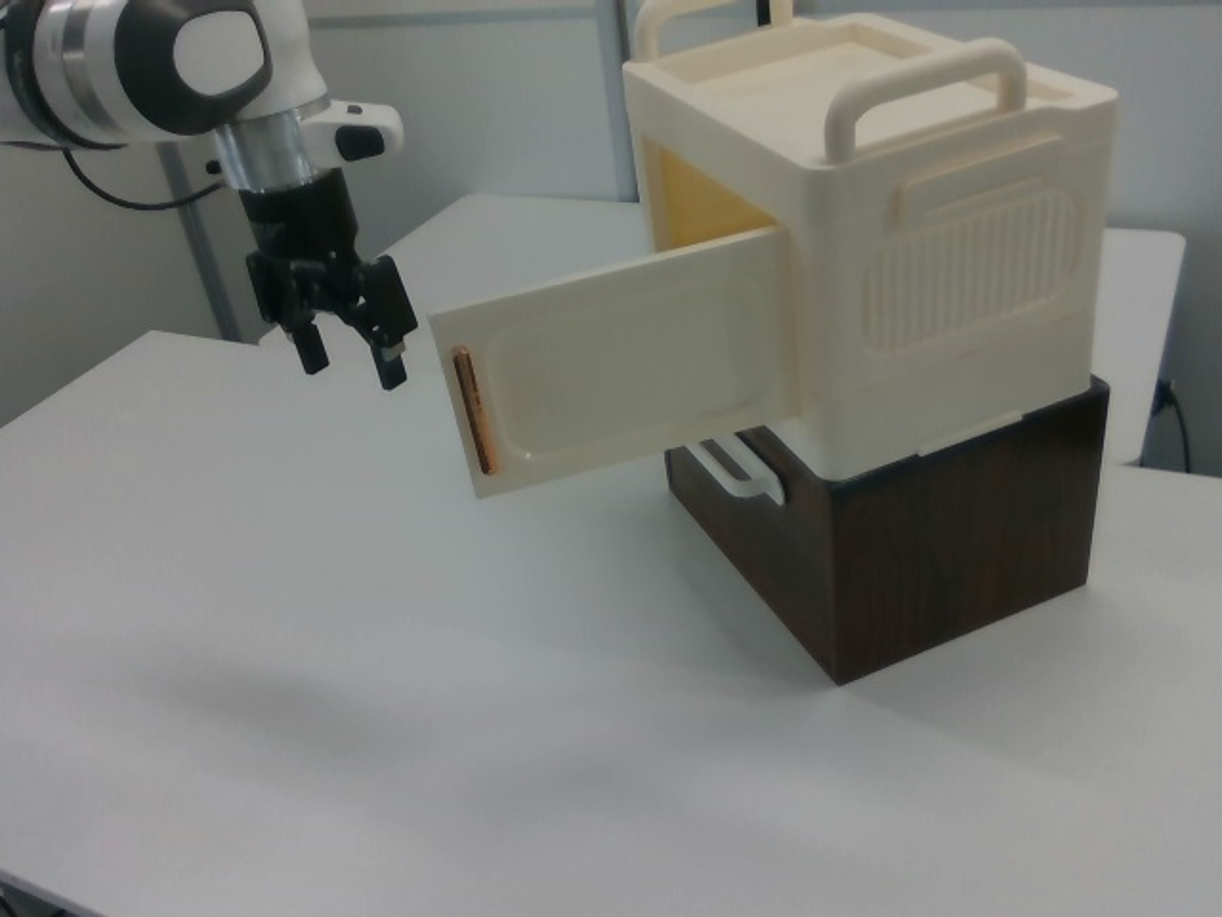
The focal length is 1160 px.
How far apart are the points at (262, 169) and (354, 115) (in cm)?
7.4
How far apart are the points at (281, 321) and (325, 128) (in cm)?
18.5
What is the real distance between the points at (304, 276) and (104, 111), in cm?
20.3
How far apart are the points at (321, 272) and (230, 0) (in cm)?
20.6
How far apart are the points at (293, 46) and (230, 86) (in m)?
0.081
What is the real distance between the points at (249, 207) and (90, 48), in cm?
16.7
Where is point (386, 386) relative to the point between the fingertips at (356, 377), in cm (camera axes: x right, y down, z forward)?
3.2, 1.0, -3.6
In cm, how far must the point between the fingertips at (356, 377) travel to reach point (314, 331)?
5.5
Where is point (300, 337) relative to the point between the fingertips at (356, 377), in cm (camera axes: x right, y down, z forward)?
-4.5, -3.3, 0.4
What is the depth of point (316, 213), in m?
0.827
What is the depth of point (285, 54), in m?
0.777
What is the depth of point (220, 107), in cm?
72.1
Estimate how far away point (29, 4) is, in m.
0.724
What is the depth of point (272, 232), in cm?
83.1
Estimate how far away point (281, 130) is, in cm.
78.9
